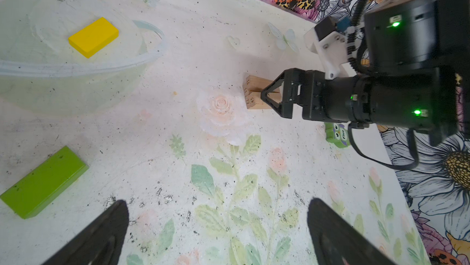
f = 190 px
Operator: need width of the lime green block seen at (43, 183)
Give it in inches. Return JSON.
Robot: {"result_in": 1.3}
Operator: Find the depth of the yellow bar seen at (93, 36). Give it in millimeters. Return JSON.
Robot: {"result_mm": 271}
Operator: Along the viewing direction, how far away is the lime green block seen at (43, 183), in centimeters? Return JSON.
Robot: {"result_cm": 18.3}
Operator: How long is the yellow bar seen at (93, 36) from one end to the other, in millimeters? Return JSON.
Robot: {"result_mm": 63}
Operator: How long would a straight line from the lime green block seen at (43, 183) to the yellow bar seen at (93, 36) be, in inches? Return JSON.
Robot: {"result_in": 7.4}
